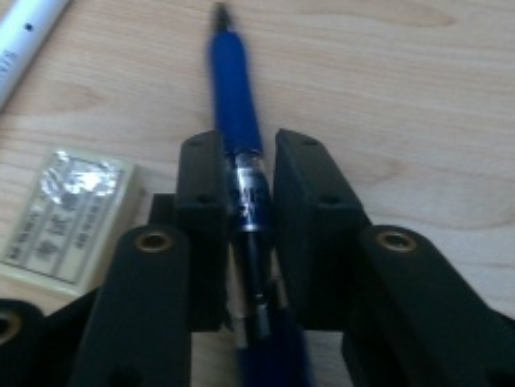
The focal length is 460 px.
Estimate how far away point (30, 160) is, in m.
0.121
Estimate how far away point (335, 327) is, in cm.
7.7
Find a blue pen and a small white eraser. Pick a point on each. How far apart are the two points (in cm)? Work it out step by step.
Blue pen: at (274, 358), depth ~ 7.6 cm
Small white eraser: at (74, 217), depth ~ 9.9 cm
Difference across the image ~ 4.5 cm
Depth difference = 9.9 - 7.6 = 2.3 cm
Total distance = sqrt(difference across the image**2 + depth difference**2) = sqrt(4.5**2 + 2.3**2) = 5.1 cm
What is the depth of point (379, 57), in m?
0.135
